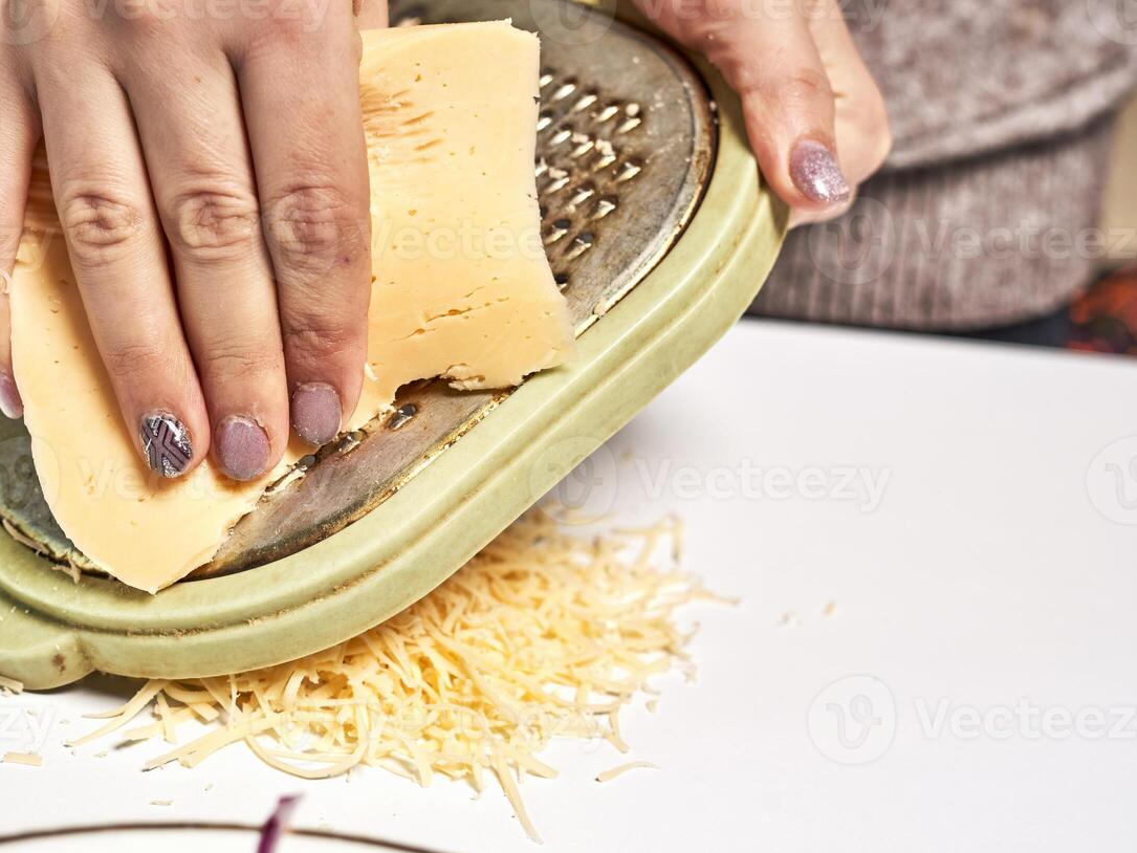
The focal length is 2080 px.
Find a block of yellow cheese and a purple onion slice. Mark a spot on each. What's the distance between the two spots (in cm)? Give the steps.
Block of yellow cheese: at (416, 294), depth ≈ 37.0 cm
Purple onion slice: at (270, 852), depth ≈ 35.1 cm
Gap across the image ≈ 9.9 cm
Depth gap = 37.0 - 35.1 = 1.9 cm
Straight-line distance = √(gap across the image² + depth gap²) = √(9.9² + 1.9²) = 10.1 cm
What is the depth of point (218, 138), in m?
0.355
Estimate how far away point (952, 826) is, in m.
0.364
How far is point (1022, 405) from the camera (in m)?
0.491
